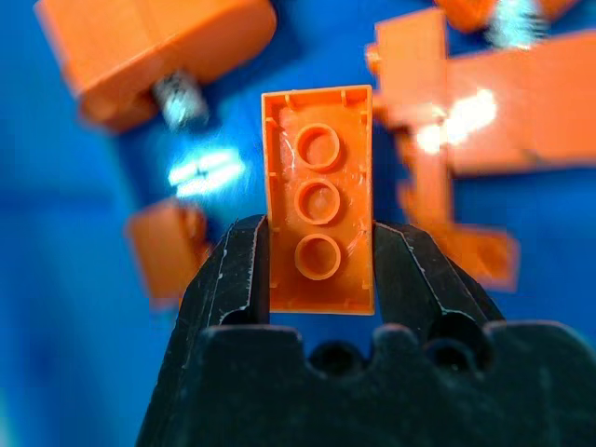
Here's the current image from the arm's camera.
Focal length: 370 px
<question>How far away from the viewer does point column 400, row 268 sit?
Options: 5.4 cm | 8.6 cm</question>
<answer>8.6 cm</answer>
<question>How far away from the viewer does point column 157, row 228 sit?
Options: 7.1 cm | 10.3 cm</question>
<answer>10.3 cm</answer>
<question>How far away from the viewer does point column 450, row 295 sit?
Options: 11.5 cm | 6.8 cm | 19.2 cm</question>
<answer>6.8 cm</answer>
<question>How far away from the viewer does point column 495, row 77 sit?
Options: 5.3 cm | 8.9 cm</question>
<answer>8.9 cm</answer>
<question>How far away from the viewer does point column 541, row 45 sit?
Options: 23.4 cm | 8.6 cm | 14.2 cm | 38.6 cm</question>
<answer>8.6 cm</answer>
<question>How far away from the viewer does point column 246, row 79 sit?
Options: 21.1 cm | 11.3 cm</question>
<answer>11.3 cm</answer>
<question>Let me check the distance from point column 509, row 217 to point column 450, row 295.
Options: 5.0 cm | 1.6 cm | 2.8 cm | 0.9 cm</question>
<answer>5.0 cm</answer>
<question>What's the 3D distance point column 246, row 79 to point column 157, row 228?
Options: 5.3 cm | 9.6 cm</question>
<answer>5.3 cm</answer>
